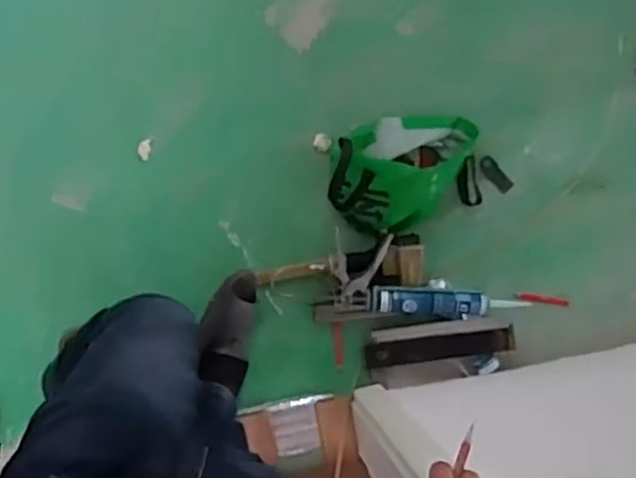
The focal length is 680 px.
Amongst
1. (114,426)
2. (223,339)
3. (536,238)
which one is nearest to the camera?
(114,426)

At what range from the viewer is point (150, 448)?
60.7 cm

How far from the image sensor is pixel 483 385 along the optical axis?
56.13 inches

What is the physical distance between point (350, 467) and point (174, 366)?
0.799m

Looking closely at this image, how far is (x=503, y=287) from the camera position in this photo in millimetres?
1589

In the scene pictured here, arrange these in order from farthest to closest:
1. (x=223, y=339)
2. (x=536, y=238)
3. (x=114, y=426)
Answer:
1. (x=536, y=238)
2. (x=223, y=339)
3. (x=114, y=426)

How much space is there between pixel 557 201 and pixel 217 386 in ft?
2.812

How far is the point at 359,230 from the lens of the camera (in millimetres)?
1467

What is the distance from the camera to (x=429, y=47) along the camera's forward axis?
158.9cm

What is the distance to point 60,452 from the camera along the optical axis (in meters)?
0.599

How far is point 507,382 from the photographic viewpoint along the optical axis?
55.66 inches

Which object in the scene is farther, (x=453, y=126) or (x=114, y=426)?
(x=453, y=126)

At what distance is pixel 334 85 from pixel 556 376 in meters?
0.770

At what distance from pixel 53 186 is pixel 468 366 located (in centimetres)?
96.3

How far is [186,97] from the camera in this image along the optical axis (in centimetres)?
143.9

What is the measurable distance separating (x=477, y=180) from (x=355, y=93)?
0.339 meters

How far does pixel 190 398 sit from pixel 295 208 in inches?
32.68

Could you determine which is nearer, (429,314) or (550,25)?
(429,314)

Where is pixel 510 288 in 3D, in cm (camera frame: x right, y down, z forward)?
(44.9, 11.5, 159.0)

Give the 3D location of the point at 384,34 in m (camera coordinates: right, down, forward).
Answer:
(0.153, -0.469, 1.565)

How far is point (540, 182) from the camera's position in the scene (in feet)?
5.076

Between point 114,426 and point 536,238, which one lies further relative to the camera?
point 536,238

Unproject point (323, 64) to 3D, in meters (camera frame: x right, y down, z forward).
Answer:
(0.013, -0.385, 1.509)
